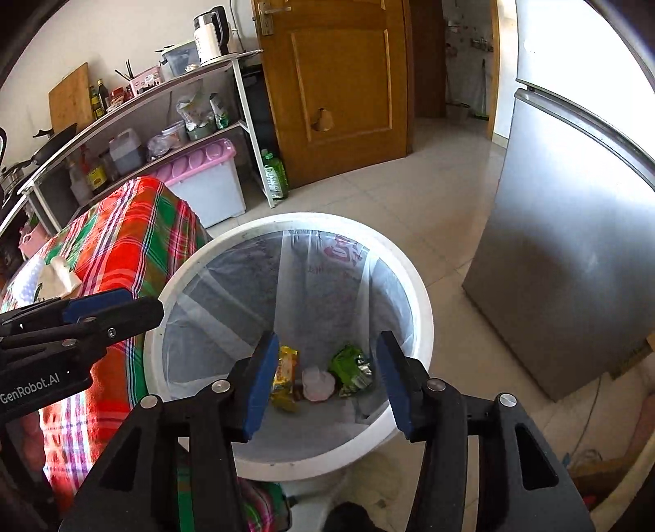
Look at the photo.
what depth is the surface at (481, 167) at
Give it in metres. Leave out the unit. 1.307
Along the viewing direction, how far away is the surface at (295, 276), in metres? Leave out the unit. 0.294
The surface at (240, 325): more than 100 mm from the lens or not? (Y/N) Y
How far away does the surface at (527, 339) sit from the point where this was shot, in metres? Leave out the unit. 0.470
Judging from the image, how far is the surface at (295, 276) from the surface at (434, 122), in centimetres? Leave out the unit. 252.8
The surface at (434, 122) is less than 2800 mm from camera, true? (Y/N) Y
